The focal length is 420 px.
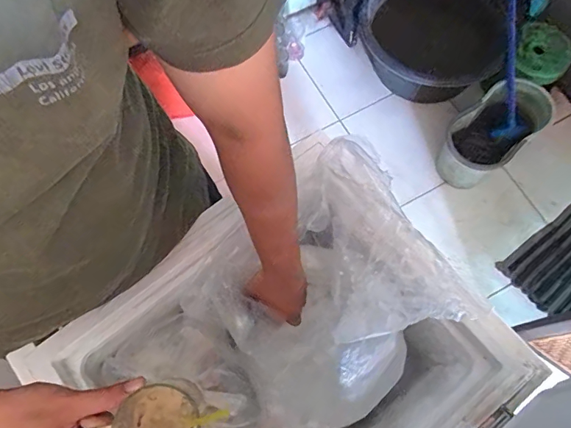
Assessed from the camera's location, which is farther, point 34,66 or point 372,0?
point 372,0

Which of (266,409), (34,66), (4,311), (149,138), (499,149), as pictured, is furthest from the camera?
(499,149)

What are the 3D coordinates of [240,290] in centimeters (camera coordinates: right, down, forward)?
(-6.4, 11.2, 60.2)

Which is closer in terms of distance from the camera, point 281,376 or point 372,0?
point 281,376

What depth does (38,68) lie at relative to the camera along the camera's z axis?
0.215m

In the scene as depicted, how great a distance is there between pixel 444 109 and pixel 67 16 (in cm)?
146.0

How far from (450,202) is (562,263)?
40.3cm

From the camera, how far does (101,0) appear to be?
9.25 inches

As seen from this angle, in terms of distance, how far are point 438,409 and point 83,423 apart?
424 mm

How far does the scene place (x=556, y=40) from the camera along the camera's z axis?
142.1 cm

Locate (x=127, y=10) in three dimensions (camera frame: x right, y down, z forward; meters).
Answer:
(-0.090, -0.116, 0.252)

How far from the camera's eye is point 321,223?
58.6 cm

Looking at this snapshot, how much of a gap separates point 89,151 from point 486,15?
4.949 feet

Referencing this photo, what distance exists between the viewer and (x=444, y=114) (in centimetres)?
148.6

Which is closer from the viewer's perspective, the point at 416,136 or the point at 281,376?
the point at 281,376

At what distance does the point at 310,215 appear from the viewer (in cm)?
60.2

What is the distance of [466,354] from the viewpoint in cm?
55.6

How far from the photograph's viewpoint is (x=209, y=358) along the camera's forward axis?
544 millimetres

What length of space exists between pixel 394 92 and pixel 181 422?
1478mm

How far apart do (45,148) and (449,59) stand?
5.150 ft

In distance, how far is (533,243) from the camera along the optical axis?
4.459ft

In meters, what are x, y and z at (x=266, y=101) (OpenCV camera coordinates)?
(-0.016, -0.094, 0.363)

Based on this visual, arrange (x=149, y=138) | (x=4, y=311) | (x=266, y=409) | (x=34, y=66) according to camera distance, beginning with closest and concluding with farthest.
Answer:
(x=34, y=66) → (x=4, y=311) → (x=149, y=138) → (x=266, y=409)
